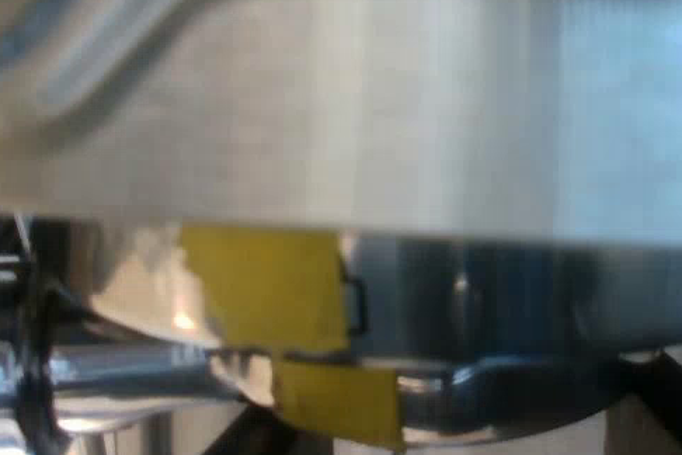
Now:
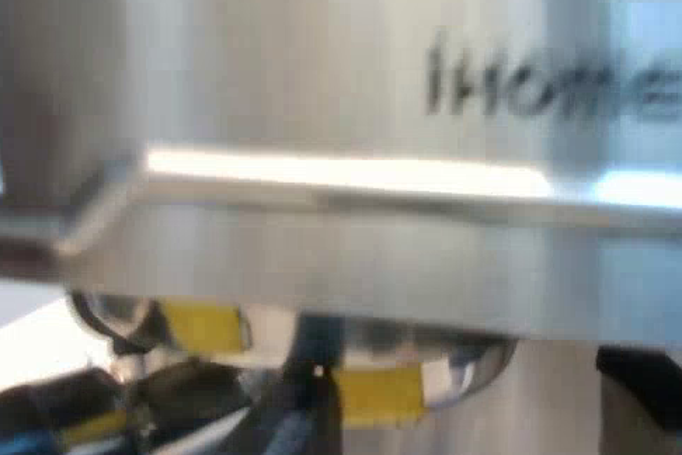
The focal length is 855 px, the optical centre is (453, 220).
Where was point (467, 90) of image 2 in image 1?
out of view
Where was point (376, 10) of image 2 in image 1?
out of view
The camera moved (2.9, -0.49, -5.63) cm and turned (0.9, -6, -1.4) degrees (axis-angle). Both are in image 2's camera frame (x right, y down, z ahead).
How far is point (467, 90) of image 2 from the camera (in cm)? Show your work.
In image 1: out of view, so can't triangulate
Depth by eye ≈ 8.8 cm
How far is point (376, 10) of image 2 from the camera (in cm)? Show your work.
In image 1: out of view, so can't triangulate
Depth by eye ≈ 8.8 cm
